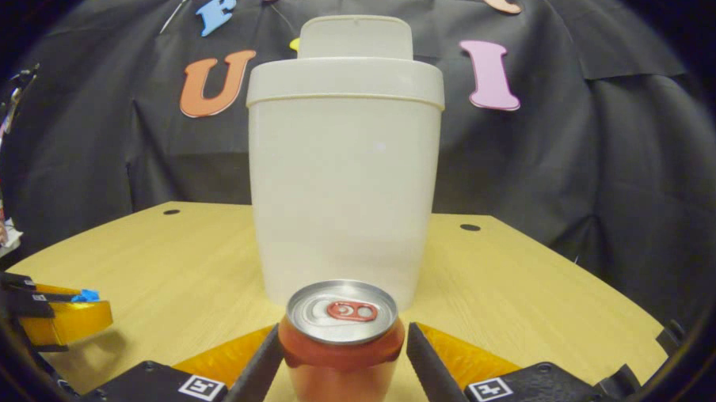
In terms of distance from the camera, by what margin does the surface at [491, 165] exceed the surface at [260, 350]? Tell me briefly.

Depth difference is 580 mm.

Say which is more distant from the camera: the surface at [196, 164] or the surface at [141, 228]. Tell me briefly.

The farther one is the surface at [196, 164].

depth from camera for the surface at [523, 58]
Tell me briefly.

It's about 569 mm away.

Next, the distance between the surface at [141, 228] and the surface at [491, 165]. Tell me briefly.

It comes to 1005 mm.

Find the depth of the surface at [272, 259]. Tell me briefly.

Maybe 245 mm.

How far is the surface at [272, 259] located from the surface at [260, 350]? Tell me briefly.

About 155 mm apart.

